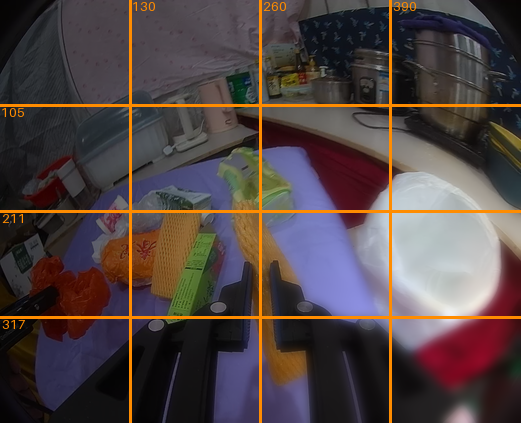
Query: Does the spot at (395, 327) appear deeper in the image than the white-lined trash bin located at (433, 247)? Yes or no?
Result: No.
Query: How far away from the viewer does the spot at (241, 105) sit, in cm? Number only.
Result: 88.7
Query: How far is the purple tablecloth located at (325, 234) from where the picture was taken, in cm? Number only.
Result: 29.2
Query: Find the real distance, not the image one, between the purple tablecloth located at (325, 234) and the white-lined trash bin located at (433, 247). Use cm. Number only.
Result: 28.6
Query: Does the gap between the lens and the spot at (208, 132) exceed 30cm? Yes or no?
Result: Yes.
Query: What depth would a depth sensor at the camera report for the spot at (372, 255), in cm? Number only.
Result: 22.0
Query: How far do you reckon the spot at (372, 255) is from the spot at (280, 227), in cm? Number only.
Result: 14.8
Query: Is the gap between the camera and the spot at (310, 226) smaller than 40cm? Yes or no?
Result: Yes.
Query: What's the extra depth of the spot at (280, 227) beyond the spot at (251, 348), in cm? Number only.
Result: 12.8
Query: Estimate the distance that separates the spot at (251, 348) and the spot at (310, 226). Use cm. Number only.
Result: 19.7
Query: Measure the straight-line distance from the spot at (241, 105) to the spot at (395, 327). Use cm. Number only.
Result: 102.3
